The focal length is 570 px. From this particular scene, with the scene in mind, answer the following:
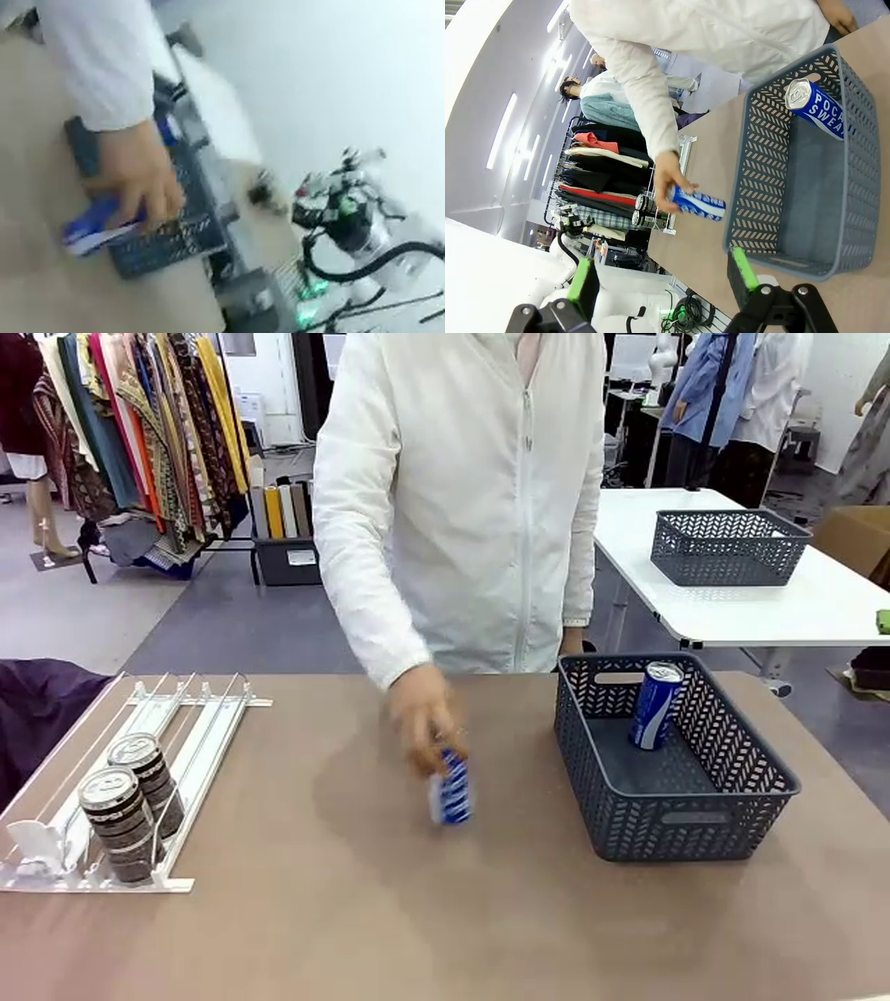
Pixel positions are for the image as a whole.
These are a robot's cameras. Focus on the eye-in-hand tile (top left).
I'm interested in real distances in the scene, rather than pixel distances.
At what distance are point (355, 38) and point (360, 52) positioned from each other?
129 mm

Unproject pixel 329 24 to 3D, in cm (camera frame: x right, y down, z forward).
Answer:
(89.8, -119.8, 467.0)

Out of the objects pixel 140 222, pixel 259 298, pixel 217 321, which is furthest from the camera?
pixel 259 298

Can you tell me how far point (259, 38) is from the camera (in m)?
4.864

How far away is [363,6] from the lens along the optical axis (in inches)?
180.35

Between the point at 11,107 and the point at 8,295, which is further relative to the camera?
the point at 11,107

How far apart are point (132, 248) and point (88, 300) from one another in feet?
0.487

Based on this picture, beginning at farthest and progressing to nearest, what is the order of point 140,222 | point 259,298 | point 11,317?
point 259,298, point 140,222, point 11,317

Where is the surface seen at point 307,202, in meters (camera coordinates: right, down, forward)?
(0.163, 0.067, 1.086)

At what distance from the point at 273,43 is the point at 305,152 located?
38.53 inches

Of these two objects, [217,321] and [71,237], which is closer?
[71,237]

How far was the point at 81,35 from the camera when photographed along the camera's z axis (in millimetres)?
636

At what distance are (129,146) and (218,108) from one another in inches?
102.81

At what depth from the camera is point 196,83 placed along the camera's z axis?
3090 millimetres

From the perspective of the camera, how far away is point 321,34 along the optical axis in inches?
184.76

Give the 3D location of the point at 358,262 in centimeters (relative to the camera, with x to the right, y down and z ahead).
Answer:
(26.7, 18.6, 109.3)

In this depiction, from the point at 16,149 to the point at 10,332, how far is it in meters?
0.271

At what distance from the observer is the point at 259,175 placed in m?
3.376

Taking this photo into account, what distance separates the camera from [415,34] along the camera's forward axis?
4.419 meters

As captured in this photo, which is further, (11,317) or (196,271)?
(196,271)

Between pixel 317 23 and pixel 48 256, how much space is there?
4.333 meters

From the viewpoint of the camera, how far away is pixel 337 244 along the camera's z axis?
1067 mm

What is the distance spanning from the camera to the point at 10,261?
634mm
